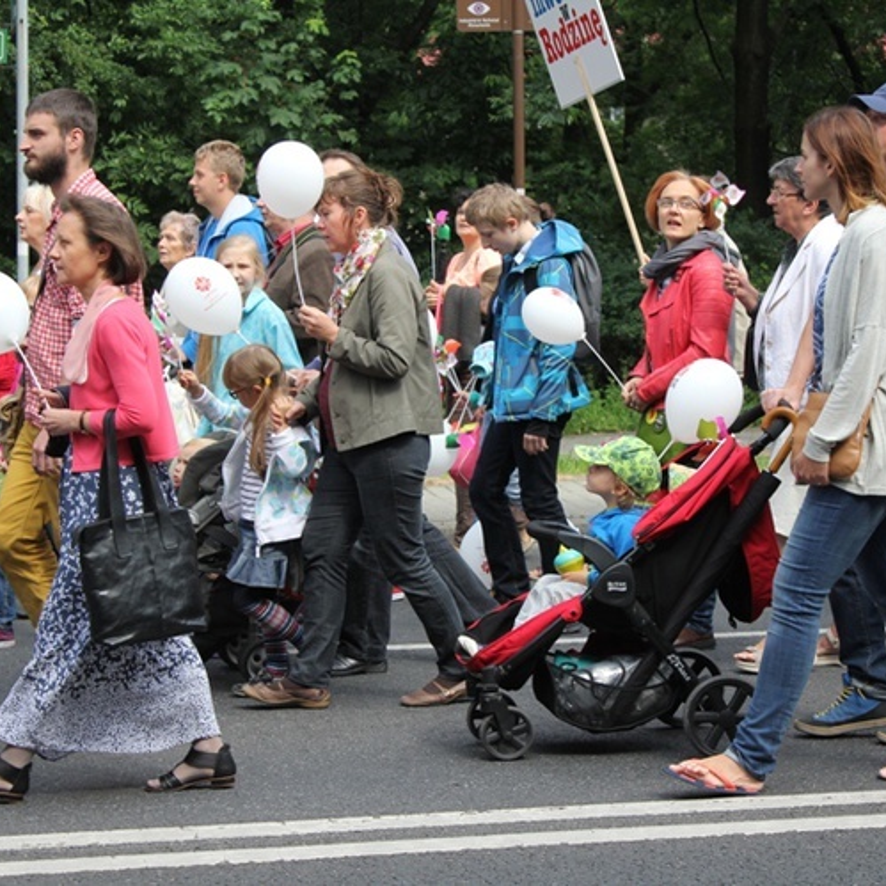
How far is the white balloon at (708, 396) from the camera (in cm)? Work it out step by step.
Edge pixels: (697, 359), (697, 441)
Actual span ≈ 31.4 cm
Apparent span = 441 − 359 = 82 px
Focal length ≈ 3620 px
Depth = focal length × actual span ÷ apparent span = 3620 × 31.4 ÷ 82 = 1386.2 cm
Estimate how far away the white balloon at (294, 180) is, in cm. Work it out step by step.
Edge pixels: (290, 140), (290, 220)
Actual span ≈ 29.8 cm
Apparent span = 220 − 140 = 80 px
Depth = focal length × actual span ÷ apparent span = 3620 × 29.8 ÷ 80 = 1348.5 cm
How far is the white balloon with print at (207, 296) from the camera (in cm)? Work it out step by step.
Edge pixels: (161, 295), (241, 295)
Actual span ≈ 29.7 cm
Apparent span = 241 − 161 = 80 px
Depth = focal length × actual span ÷ apparent span = 3620 × 29.7 ÷ 80 = 1343.9 cm
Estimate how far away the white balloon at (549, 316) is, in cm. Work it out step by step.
Edge pixels: (521, 316), (584, 316)
Actual span ≈ 26.2 cm
Apparent span = 584 − 521 = 63 px
Depth = focal length × actual span ÷ apparent span = 3620 × 26.2 ÷ 63 = 1505.5 cm
